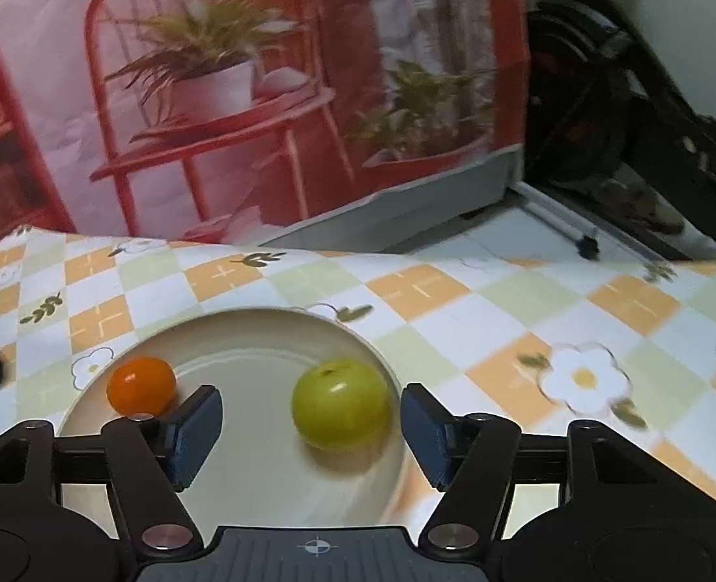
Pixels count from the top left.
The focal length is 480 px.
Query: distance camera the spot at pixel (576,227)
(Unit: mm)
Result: about 1130 millimetres
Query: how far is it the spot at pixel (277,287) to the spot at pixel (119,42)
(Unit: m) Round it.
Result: about 0.56 metres
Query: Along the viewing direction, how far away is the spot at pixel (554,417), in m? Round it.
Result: about 0.24 metres
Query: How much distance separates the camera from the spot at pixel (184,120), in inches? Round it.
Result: about 30 inches
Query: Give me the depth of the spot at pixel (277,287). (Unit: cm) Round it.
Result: about 37 centimetres
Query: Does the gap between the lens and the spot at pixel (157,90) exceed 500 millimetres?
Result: yes
